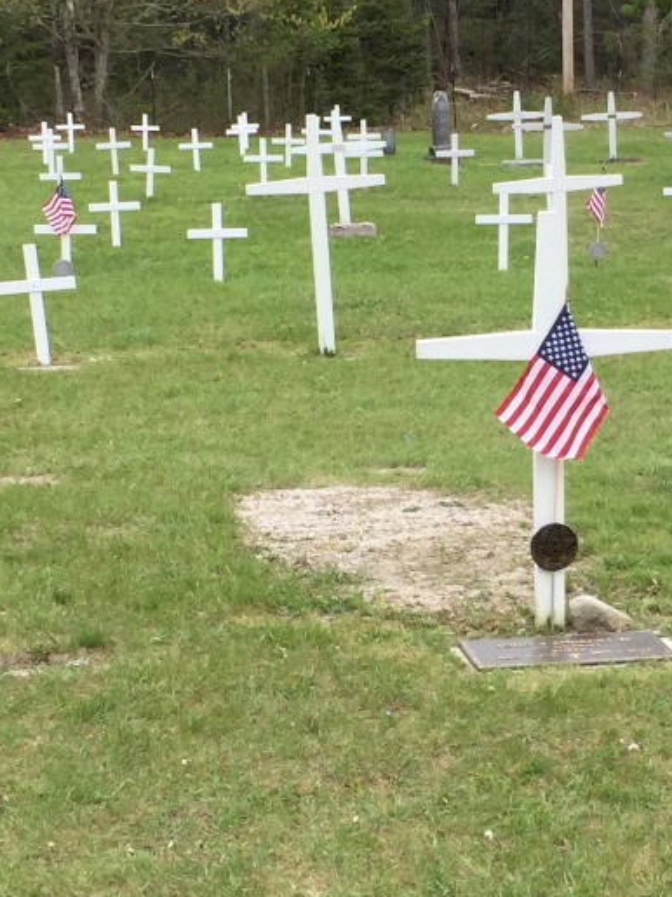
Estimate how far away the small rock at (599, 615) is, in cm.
610.9
